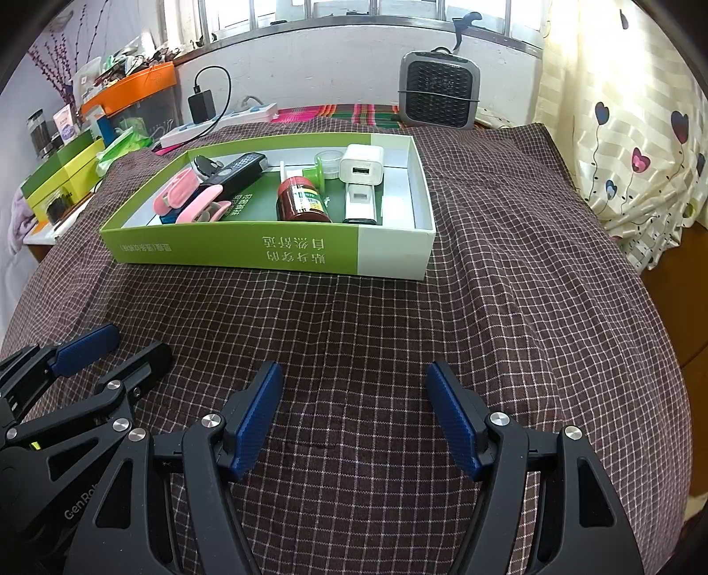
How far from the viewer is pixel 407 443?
10.1cm

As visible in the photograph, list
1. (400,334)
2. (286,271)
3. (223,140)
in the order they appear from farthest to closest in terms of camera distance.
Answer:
1. (223,140)
2. (286,271)
3. (400,334)

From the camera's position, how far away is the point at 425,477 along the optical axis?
0.091 meters

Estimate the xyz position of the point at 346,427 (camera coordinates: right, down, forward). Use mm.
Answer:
(-2, 55, 105)

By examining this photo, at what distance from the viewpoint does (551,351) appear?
122mm

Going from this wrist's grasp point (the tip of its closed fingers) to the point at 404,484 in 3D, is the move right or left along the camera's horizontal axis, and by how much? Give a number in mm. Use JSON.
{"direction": "right", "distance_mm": 20}

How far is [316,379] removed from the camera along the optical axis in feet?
0.393

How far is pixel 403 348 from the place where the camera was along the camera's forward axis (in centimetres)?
13.0

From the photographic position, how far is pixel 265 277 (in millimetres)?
155

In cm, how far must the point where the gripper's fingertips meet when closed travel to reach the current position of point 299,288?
5.5

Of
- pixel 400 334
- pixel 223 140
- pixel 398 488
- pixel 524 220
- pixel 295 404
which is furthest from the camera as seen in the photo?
pixel 223 140

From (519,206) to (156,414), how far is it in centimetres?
30.7

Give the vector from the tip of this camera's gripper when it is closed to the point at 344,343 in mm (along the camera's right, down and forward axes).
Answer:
(-5, -14, 2)

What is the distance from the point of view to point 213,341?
0.132 metres

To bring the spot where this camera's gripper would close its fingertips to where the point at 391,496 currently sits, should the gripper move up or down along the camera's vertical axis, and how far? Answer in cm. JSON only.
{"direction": "down", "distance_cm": 4.4}

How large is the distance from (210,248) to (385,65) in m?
0.547

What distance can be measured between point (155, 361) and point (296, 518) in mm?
101

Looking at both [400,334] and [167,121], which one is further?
[167,121]

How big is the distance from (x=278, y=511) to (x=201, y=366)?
0.081 m

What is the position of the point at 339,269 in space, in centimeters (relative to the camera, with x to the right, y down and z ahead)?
(-0.7, -1.5, 14.8)

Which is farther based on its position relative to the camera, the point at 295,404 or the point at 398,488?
the point at 295,404

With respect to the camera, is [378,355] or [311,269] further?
[311,269]

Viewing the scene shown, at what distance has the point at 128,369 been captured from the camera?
0.092 meters

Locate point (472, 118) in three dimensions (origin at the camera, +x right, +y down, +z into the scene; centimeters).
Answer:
(17.6, -26.1, 30.7)

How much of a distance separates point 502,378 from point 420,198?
0.397 ft

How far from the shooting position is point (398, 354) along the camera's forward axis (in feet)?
0.419
